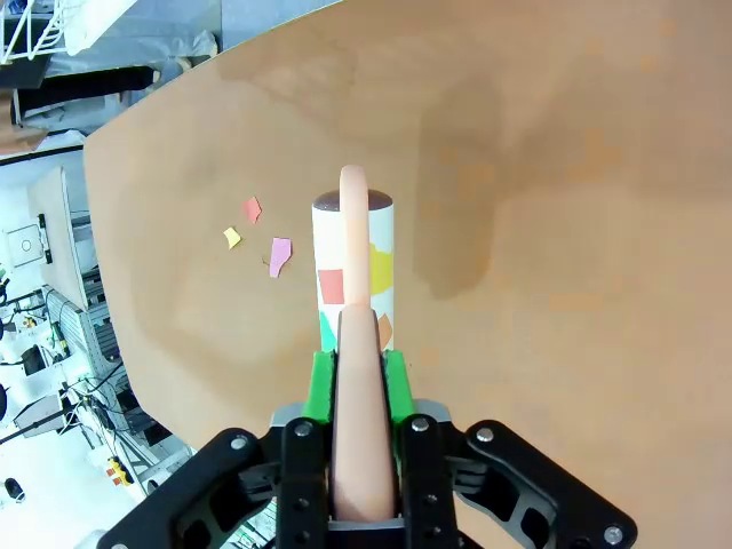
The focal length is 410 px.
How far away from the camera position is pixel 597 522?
0.261 feet

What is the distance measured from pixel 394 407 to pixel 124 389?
189.5cm

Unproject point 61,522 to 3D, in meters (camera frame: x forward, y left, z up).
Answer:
(2.390, 2.610, -2.047)

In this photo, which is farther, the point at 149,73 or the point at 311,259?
the point at 149,73

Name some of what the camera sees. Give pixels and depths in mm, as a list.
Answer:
- roller (355, 270): 194 mm

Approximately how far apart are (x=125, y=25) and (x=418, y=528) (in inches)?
71.45

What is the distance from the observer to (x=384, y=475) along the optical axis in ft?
0.356

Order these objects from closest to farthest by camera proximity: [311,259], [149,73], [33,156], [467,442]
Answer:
[467,442]
[311,259]
[149,73]
[33,156]

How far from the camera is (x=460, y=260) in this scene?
0.286 meters

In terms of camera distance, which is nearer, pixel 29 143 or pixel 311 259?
pixel 311 259

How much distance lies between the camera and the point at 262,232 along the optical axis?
398 mm

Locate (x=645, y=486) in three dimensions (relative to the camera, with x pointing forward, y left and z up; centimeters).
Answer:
(23.7, -21.3, -15.6)

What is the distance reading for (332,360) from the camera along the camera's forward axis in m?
0.158

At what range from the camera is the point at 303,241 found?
36.9 centimetres

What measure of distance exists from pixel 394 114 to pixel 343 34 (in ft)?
0.270

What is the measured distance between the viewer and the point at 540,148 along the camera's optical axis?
9.11 inches

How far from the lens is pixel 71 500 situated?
2.595m

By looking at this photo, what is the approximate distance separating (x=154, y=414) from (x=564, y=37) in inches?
35.53
